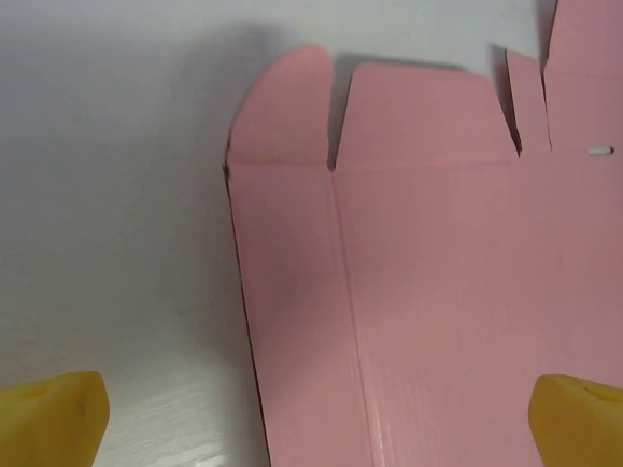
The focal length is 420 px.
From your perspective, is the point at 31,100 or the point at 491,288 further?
the point at 491,288

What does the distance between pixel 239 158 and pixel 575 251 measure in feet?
0.596

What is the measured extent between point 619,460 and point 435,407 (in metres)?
0.097

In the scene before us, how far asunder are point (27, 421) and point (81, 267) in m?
0.039

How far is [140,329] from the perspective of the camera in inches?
4.22

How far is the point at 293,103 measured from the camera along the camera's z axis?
13.2 centimetres

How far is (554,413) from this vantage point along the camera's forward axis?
8.3 centimetres

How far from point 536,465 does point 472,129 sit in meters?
0.153

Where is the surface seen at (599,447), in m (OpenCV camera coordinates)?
(0.049, 0.036, 0.071)

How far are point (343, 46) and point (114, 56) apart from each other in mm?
73

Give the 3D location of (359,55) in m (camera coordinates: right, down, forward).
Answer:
(0.017, -0.062, 0.146)

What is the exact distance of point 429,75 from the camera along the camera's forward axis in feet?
0.536

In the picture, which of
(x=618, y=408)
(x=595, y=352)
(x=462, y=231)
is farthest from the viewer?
(x=595, y=352)

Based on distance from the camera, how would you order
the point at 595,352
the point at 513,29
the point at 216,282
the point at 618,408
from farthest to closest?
1. the point at 595,352
2. the point at 513,29
3. the point at 216,282
4. the point at 618,408

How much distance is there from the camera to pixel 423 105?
161 mm

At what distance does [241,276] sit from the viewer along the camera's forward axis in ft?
0.398

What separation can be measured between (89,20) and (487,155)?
0.152 m

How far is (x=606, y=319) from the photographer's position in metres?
0.225

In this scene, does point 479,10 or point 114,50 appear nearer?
point 114,50

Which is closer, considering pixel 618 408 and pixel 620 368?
pixel 618 408

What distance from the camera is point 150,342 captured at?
108 millimetres

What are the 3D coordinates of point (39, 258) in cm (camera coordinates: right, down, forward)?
(-6.3, 0.6, 9.6)

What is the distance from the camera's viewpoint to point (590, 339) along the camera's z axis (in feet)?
0.710
